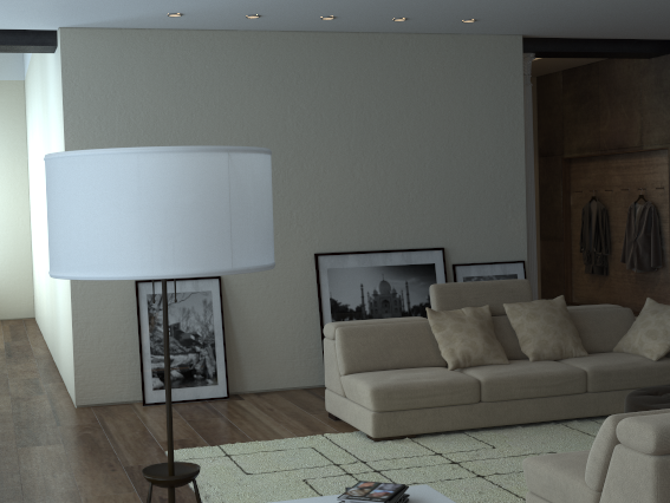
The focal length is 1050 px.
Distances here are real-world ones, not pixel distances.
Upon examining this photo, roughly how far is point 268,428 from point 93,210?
4582mm

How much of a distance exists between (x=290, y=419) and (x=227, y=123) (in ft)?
8.31

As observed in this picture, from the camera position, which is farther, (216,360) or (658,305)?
(216,360)

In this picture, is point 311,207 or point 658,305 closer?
point 658,305

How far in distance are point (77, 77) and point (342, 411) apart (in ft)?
11.0

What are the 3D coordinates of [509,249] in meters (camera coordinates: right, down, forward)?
(1.56, -0.02, 9.41)

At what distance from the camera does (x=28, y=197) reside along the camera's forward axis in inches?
600

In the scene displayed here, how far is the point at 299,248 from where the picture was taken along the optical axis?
8784 millimetres

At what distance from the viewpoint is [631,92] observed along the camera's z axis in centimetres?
1089

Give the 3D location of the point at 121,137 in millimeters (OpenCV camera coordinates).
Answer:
(-1703, -908, 8286)

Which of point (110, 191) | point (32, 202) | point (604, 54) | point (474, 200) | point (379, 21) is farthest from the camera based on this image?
point (32, 202)

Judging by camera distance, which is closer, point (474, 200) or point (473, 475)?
point (473, 475)

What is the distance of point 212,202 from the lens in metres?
2.96

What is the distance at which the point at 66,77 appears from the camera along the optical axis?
26.7 ft

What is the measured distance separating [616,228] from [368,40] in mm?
4045

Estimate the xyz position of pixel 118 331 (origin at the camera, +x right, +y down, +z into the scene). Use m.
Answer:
(-1.73, 0.64, 8.33)

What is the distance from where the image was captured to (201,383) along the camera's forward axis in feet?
27.5

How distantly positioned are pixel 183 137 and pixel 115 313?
1.52 m

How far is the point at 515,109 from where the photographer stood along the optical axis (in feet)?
30.8

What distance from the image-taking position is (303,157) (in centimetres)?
877

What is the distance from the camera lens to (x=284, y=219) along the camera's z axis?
874 centimetres

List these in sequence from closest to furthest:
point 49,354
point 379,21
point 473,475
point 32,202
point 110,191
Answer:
point 110,191 < point 473,475 < point 379,21 < point 49,354 < point 32,202

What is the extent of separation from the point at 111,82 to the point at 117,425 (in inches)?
107
